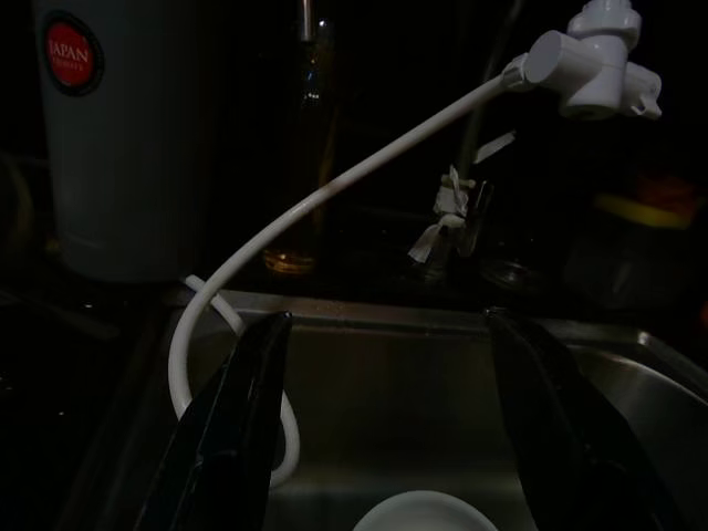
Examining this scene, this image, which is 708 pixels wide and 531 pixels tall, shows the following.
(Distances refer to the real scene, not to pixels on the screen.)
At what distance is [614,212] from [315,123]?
351mm

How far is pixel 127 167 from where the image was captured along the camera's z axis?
12.06 inches

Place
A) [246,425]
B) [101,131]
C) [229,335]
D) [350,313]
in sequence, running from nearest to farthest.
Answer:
[246,425], [101,131], [229,335], [350,313]

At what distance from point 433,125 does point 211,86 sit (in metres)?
0.16

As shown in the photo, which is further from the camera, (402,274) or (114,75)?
(402,274)

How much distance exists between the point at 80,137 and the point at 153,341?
0.14 meters

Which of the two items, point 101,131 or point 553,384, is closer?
point 553,384

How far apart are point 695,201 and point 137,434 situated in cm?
55.9

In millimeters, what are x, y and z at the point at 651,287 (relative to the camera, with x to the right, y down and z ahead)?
(344, 35, 512)

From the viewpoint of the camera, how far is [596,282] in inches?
20.32

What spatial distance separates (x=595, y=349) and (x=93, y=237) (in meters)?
0.48

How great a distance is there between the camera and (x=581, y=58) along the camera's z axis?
23.9 cm

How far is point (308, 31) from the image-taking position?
1.128ft

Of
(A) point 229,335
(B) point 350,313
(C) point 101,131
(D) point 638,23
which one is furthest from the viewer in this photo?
(B) point 350,313

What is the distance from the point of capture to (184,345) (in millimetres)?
268

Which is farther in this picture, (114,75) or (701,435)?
(701,435)

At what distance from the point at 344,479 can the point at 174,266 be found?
0.28 m

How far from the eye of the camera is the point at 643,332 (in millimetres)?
501

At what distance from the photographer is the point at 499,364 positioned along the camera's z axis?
0.331ft

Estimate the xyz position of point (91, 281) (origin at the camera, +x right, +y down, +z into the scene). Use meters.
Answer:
(-0.197, 0.019, 0.335)

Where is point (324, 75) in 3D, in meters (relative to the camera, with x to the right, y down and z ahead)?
(-0.023, -0.146, 0.358)

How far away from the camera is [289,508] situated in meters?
0.43

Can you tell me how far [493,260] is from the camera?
1.704ft
